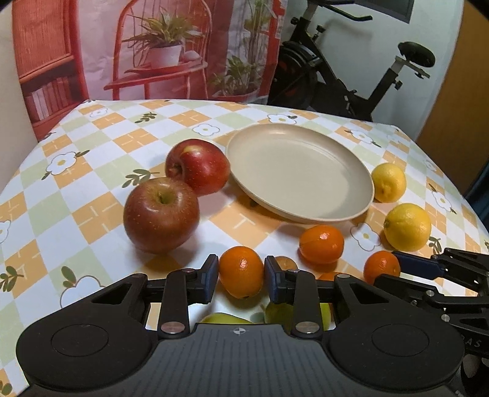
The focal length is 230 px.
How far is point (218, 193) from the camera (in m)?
0.258
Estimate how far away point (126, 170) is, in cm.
26.9
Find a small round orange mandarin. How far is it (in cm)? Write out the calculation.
Location: (241, 271)
Opposite edges: (241, 245), (241, 298)
Apparent span = 298 - 245 = 53 px
Actual span ≈ 3.8 cm
Distance from the camera = focal length × actual span / apparent span = 230 × 3.8 / 53 = 16.5 cm
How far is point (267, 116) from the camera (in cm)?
42.2
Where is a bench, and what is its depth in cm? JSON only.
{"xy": [92, 190], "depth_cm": 23.8}
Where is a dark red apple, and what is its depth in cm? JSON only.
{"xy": [161, 213], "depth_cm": 16.5}
